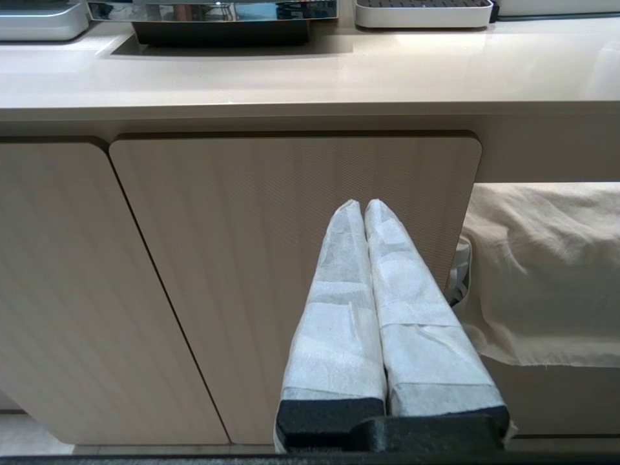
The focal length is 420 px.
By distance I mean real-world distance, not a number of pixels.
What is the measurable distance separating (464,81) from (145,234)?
0.425 metres

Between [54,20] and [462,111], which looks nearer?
[462,111]

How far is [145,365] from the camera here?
2.508 feet

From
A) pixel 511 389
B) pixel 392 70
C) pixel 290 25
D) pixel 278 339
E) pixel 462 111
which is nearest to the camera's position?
pixel 462 111

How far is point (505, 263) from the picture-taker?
0.724 meters

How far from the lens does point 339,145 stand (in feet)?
1.459

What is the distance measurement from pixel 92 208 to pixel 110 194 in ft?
0.121

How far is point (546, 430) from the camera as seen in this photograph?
3.172 ft

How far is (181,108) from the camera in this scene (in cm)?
42.9

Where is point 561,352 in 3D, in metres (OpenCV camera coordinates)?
(0.465, 0.222, 0.743)

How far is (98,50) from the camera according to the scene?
556 millimetres

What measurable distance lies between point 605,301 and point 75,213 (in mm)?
877

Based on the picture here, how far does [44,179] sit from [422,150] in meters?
0.429

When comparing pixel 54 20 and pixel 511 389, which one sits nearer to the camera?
pixel 54 20

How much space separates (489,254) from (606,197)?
0.256 meters

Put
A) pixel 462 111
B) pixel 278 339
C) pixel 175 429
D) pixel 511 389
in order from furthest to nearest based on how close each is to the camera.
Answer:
pixel 175 429
pixel 511 389
pixel 278 339
pixel 462 111

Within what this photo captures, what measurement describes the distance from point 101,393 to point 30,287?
1.069 ft

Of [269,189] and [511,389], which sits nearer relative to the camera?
[269,189]

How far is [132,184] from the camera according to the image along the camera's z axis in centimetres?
48.8

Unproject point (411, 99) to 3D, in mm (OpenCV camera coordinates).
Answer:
(103, -135, 421)

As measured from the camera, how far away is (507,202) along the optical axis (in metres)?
0.741

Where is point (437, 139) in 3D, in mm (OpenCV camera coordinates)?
(135, -99, 436)

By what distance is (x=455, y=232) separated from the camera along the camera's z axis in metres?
0.523
